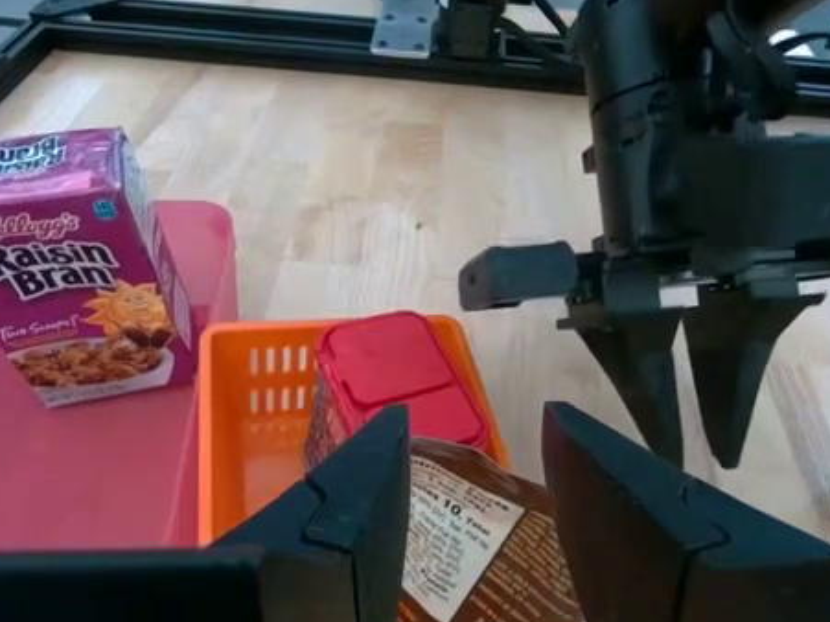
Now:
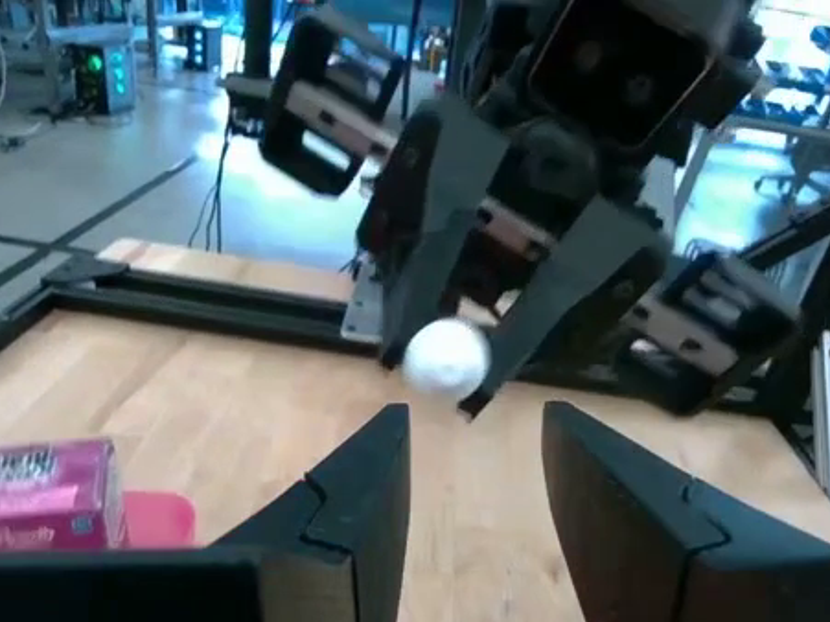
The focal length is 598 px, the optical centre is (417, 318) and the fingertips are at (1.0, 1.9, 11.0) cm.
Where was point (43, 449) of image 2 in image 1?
[48, 140]
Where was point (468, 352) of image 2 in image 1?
out of view
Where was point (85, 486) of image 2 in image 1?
[99, 170]
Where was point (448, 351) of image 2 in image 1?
out of view
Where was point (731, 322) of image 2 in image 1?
out of view
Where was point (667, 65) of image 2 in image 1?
out of view
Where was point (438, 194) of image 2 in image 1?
out of view
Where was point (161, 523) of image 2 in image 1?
[199, 230]
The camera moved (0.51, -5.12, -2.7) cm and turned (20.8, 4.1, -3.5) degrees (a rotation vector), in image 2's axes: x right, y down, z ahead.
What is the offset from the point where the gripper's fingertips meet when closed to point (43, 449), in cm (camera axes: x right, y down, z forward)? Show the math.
Same point in image 1: (48, 140)
Lens distortion: small
Corrected for the turn = (48, 140) rotated by (-20.8, -4.1, 3.5) degrees = (10, 336)
Parallax in y = 336 - 449 = -113 px
Pixels from centre = 336 - 318 = 18 px
Depth = (focal length * move down - pixels from centre * move ahead) / parallax = (598 * (-5.12) - 18 * (-2.7)) / (-113) = (-3061.76 - (-48.6)) / (-113) = -3013.16 / (-113) = 26.7 cm
Right of the camera: about -16.9 cm
Down from the camera: about 5.9 cm
Offset = (right, down, depth) - fingertips = (-16.9, 5.9, 26.7) - (1.0, 1.9, 11.0) = (-17.9, 4.0, 15.7) cm
Between the fingers? no
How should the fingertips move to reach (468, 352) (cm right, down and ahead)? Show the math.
Same point in image 1: out of view, so can't triangulate
Depth by eye: about 12.8 cm
Right of the camera = (x - centre x) * depth / focal length = (468 - 417) * 12.8 / 598 = 1.1 cm
Down from the camera = (y - centre y) * depth / focal length = (352 - 318) * 12.8 / 598 = 0.7 cm
Offset = (right, down, depth) - fingertips = (1.1, 0.7, 12.8) - (1.0, 1.9, 11.0) = (0.1, -1.2, 1.8) cm
Between the fingers? no
